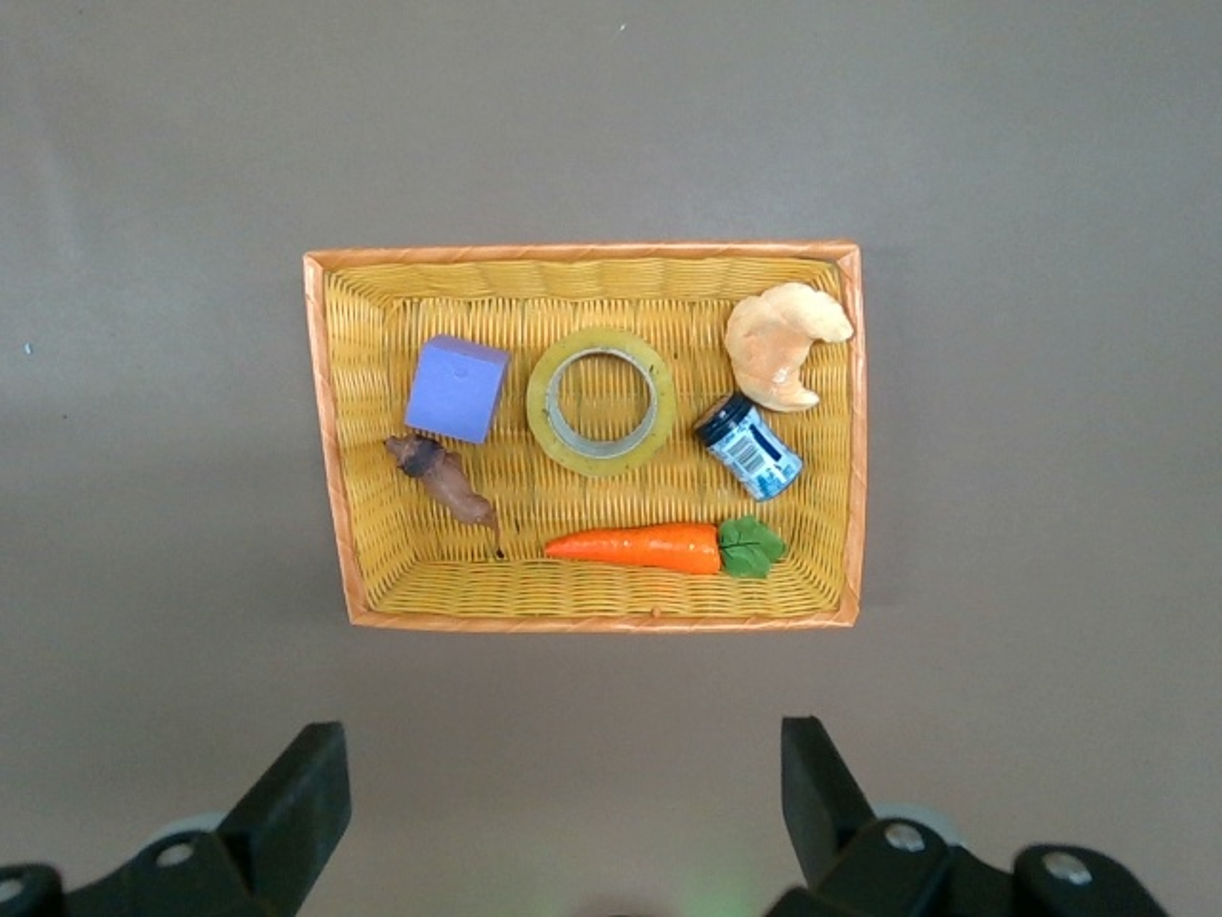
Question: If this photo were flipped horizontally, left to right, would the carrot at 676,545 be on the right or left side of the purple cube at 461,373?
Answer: left

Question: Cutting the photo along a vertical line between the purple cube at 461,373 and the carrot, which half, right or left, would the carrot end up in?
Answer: right

